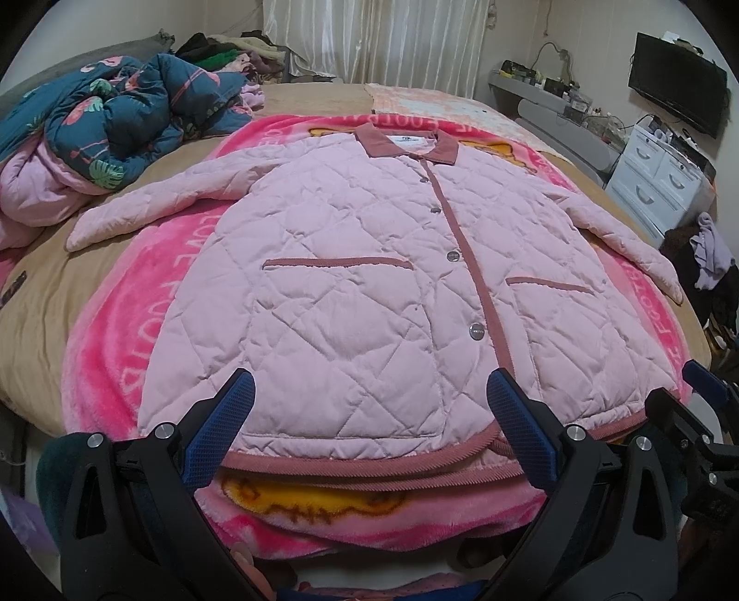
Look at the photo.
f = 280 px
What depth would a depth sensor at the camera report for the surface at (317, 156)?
18.2 in

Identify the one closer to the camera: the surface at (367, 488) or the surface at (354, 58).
The surface at (367, 488)

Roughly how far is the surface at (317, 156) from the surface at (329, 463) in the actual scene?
18.6 in

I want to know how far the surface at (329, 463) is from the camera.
6.5 in

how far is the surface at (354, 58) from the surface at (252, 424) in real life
111.6 in

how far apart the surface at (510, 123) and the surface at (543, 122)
37.3 in

